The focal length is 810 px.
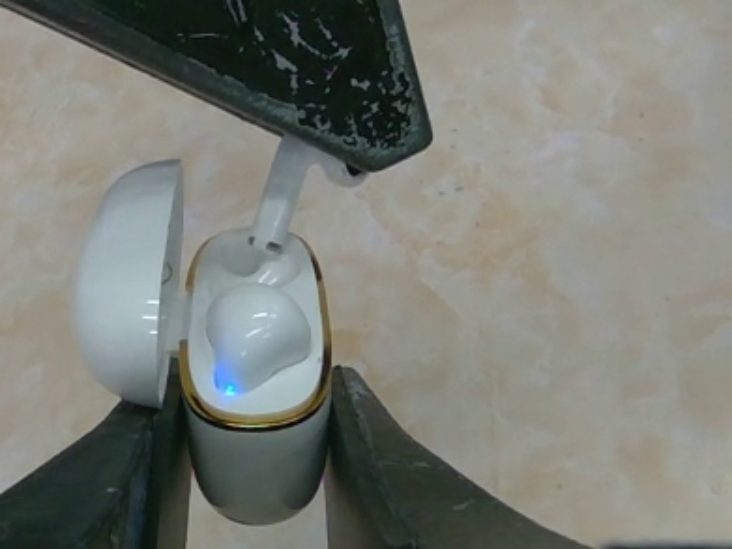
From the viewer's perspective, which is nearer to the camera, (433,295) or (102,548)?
(102,548)

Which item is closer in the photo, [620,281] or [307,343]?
[307,343]

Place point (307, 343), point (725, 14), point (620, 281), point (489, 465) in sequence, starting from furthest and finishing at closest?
point (725, 14)
point (620, 281)
point (489, 465)
point (307, 343)

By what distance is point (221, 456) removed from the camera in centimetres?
11.5

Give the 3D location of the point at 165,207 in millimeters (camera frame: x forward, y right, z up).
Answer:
(117, -30, 10)

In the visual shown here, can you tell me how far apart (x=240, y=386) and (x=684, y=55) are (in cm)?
32.1

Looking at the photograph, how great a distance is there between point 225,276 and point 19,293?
354mm

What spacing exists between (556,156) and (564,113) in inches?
0.96

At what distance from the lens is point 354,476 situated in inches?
3.71

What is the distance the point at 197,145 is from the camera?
1.461 ft

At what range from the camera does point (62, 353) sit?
397mm

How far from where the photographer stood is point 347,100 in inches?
4.86

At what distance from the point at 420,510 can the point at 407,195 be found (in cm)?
30.4

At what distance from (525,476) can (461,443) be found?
2.6 cm

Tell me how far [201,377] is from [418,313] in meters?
0.235

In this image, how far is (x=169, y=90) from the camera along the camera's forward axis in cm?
47.8

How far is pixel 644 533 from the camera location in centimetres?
27.7

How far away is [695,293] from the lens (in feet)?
1.034

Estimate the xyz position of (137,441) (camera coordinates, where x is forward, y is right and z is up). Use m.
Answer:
(0.099, -0.029, -0.021)

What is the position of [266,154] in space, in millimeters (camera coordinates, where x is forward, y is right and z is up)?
(424, -53, 63)

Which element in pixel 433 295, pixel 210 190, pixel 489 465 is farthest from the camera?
pixel 210 190

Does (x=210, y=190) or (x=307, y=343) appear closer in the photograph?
(x=307, y=343)

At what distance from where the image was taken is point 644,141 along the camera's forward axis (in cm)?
35.6
